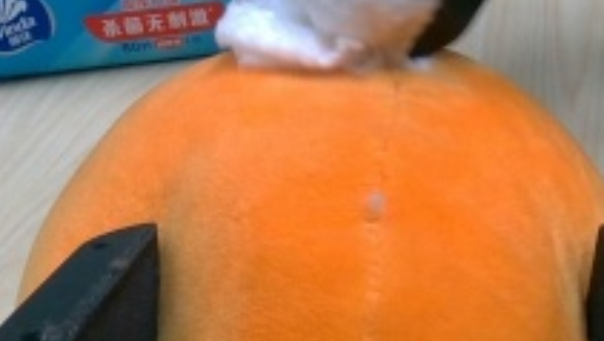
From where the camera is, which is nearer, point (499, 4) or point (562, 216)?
point (562, 216)

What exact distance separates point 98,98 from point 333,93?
0.215 m

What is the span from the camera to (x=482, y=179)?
9.0 cm

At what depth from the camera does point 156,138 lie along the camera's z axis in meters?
0.100

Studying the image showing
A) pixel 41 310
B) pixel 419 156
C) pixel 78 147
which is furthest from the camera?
pixel 78 147

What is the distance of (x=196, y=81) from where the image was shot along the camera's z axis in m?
0.108

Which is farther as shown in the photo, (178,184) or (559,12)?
(559,12)

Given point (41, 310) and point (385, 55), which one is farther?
point (385, 55)

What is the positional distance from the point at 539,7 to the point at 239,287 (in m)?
0.285

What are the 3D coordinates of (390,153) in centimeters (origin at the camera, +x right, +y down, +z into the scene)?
(1.3, -0.2, 8.9)

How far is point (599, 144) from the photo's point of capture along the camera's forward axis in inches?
9.19

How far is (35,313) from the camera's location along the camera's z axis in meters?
0.068

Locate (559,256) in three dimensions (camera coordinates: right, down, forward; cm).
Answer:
(3.8, 1.3, 9.0)

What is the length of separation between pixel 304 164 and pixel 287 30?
0.034 metres

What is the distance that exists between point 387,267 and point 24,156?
222mm

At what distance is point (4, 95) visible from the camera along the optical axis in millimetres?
298

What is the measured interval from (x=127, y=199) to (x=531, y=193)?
0.202 feet

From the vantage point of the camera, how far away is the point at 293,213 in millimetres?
84

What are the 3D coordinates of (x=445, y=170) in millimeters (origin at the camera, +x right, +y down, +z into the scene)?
(21, 0, 89)

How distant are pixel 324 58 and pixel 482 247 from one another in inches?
1.78

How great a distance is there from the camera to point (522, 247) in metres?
0.086

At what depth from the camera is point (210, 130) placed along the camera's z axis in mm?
96

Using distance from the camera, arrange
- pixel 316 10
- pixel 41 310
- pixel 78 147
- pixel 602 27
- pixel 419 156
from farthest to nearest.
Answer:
pixel 602 27 → pixel 78 147 → pixel 316 10 → pixel 419 156 → pixel 41 310
